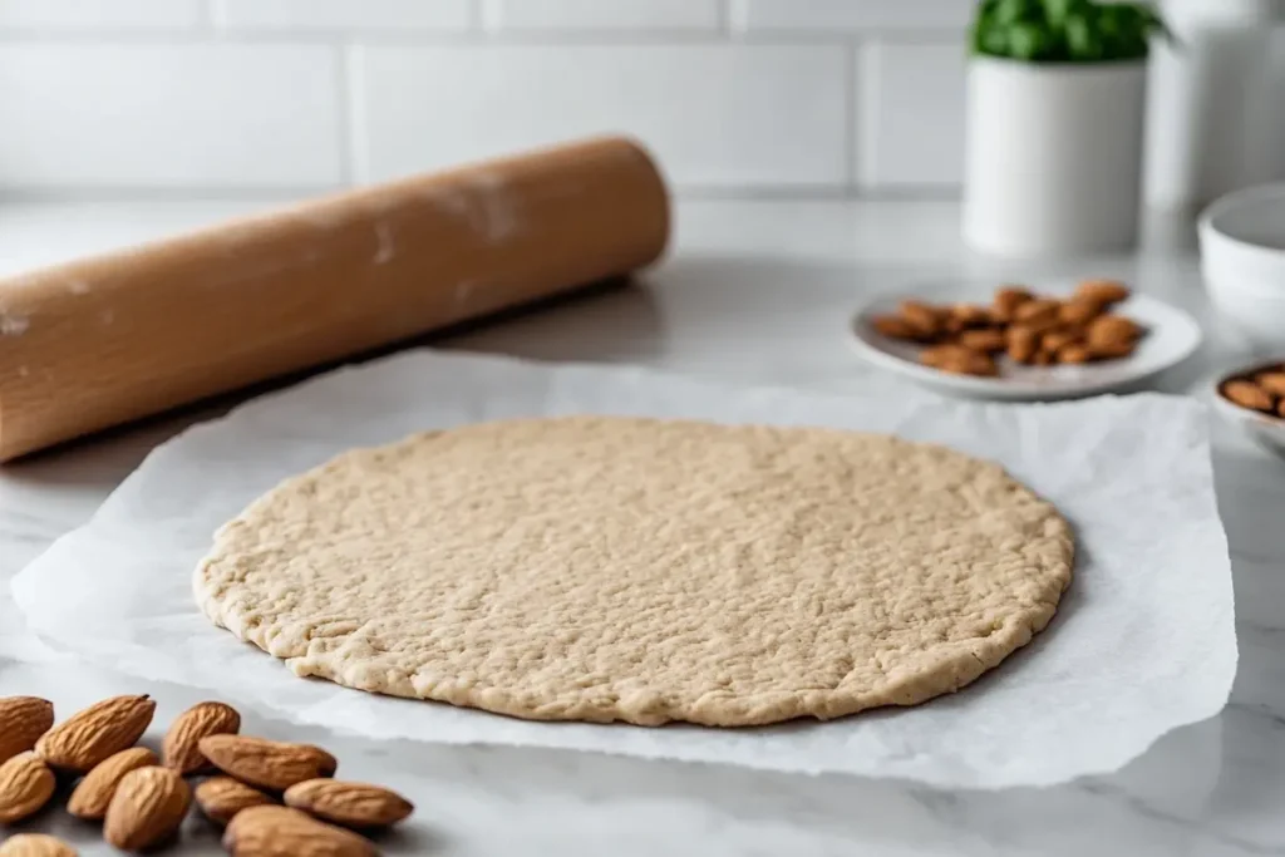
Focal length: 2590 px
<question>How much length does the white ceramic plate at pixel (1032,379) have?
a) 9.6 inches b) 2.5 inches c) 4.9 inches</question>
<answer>c</answer>
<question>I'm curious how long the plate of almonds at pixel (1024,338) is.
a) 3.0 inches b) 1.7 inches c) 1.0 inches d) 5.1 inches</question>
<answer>d</answer>
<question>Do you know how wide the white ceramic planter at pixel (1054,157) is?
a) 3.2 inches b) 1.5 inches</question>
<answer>a</answer>
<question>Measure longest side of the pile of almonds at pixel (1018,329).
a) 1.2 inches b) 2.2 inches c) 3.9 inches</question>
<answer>c</answer>
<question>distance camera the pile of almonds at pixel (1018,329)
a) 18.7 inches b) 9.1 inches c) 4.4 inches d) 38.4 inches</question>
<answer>d</answer>
